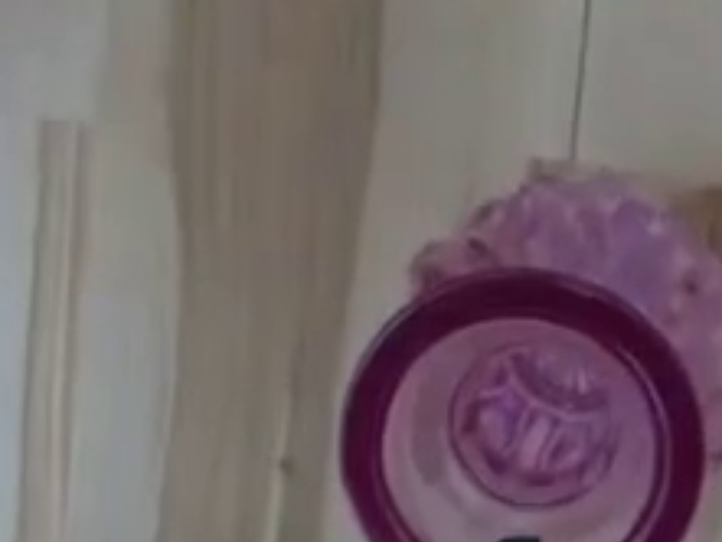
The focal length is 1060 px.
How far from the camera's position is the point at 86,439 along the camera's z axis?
0.786 feet

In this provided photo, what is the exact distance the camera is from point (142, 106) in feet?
0.763

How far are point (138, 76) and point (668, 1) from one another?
0.106 metres

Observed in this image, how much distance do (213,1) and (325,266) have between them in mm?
56

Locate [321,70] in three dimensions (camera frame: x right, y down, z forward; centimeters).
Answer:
(-0.6, -3.9, 22.3)

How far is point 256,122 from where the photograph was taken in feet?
0.744

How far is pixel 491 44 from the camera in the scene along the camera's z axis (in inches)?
8.43

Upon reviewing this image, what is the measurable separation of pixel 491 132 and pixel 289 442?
0.077 m

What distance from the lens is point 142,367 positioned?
23.6 centimetres

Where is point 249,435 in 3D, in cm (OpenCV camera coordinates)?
(-2.2, 3.5, 23.1)

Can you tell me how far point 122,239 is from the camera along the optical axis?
0.235 metres

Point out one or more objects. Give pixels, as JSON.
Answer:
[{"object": "ribbed pink vase", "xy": [524, 429]}]

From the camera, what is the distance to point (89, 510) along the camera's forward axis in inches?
9.47

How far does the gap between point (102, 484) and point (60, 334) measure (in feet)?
0.108

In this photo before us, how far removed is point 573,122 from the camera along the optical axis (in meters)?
0.211
